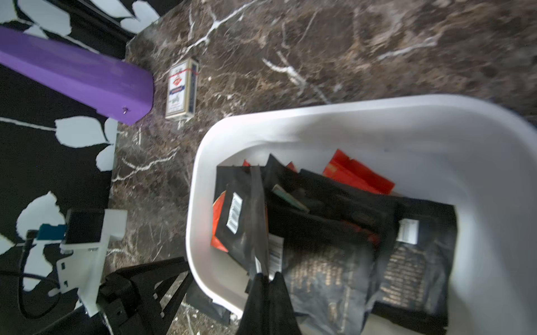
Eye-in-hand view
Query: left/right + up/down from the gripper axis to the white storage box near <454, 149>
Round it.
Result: right by 0.13 m, then up by 0.04 m
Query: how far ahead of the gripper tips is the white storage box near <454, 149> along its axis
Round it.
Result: 0.07 m
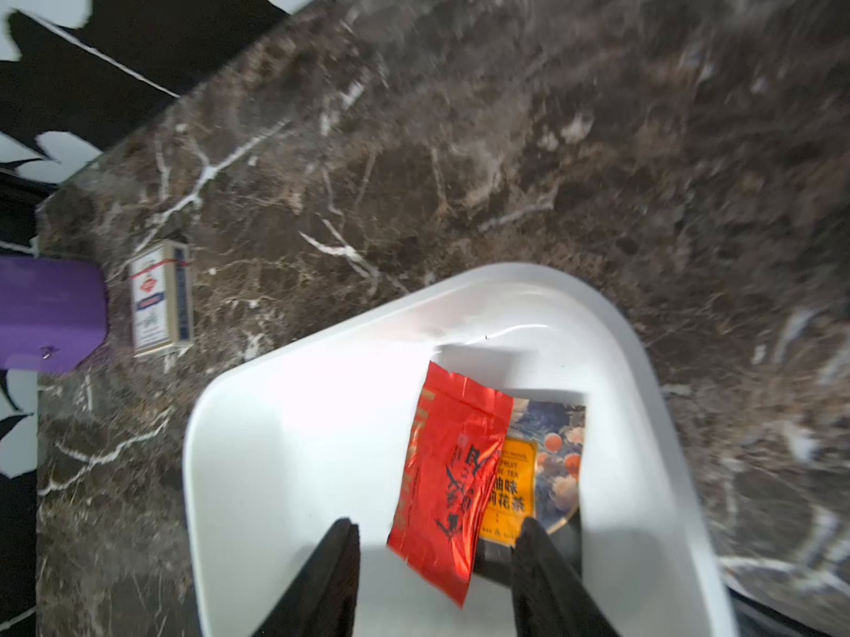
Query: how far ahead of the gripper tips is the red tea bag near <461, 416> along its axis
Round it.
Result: 0.08 m
